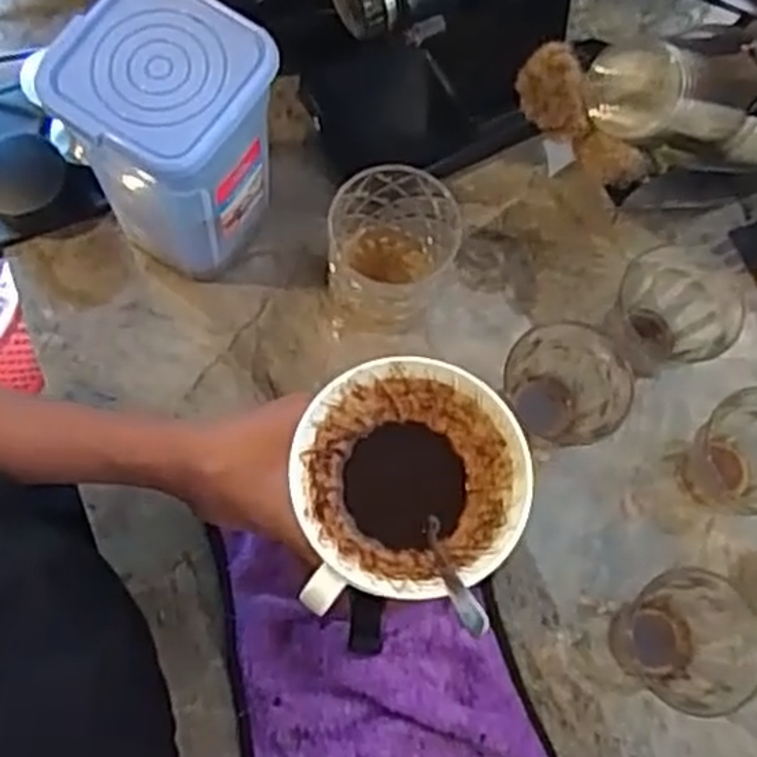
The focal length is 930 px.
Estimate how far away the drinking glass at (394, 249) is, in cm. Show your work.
Endpoints: (394, 164), (394, 334)
True size ≈ 11.4 cm
Apparent size = 334 - 164 = 170 px
Depth = focal length · true size / apparent size = 930 · 11.4 / 170 = 62.4 cm
